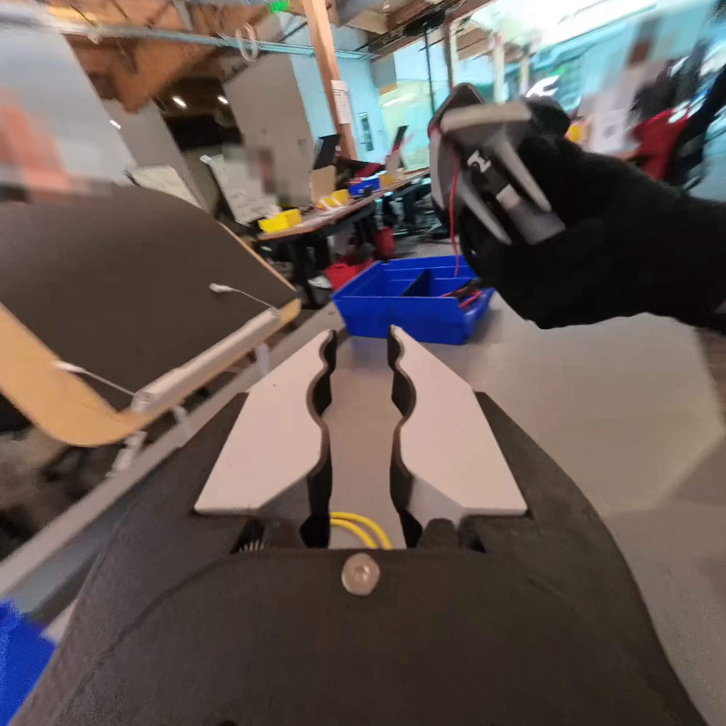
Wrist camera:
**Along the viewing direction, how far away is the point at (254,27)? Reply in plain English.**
Approximately 16 feet.

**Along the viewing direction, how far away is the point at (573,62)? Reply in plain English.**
Approximately 15 feet.

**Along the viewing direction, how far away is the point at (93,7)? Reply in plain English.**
Approximately 10 feet.

